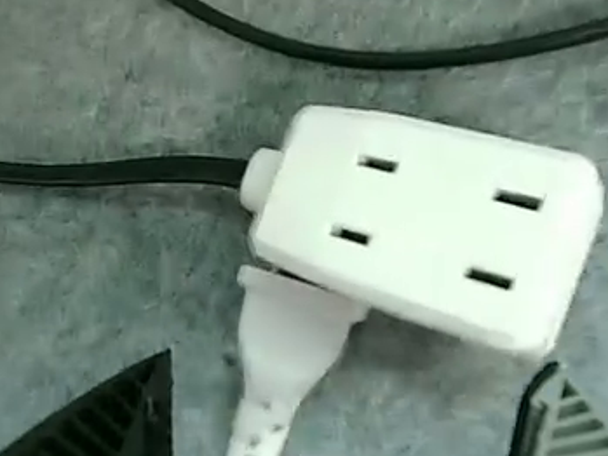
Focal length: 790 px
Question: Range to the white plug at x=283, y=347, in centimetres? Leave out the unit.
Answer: 12.8

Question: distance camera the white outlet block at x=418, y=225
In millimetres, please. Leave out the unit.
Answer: 112

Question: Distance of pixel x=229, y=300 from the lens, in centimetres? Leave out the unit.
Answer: 14.2

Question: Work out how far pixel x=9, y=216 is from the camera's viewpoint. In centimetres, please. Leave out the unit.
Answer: 14.6

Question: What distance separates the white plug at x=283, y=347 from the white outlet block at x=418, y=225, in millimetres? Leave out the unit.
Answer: 31

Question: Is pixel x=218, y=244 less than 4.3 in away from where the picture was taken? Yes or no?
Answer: no

